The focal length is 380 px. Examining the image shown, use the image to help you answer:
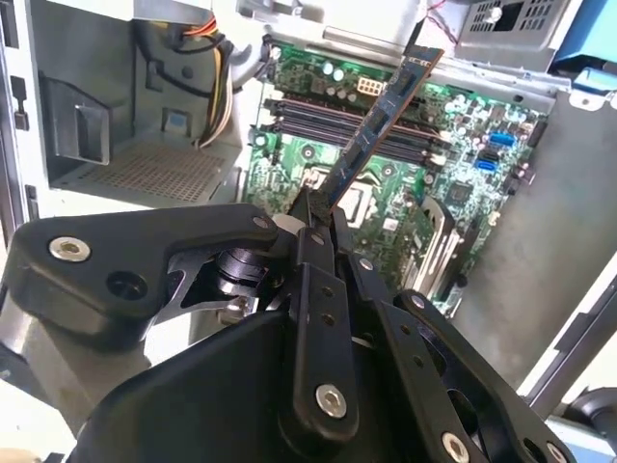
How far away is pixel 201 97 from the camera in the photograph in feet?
1.083

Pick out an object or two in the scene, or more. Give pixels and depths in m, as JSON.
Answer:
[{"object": "ram", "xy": [382, 121], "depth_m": 0.145}]

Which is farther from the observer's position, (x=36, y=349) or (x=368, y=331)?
(x=368, y=331)

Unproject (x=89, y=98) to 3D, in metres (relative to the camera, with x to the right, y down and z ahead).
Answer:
(-0.109, -0.066, 0.188)

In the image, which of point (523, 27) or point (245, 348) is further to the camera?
point (523, 27)

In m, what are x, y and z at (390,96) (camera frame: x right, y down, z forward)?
(0.032, -0.052, 0.147)

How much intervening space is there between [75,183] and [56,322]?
18.4 centimetres

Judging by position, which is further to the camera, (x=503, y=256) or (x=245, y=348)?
(x=503, y=256)

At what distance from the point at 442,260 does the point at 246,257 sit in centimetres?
30.8

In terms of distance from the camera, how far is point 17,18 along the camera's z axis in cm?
16.3

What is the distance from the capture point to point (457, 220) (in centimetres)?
37.1

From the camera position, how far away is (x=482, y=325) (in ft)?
1.205

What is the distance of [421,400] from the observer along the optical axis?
70mm

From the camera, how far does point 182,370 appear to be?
6.3cm

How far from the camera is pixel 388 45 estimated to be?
1.035ft

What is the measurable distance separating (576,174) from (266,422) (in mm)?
317

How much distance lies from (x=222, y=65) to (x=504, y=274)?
1.014ft

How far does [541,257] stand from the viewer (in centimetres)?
30.6
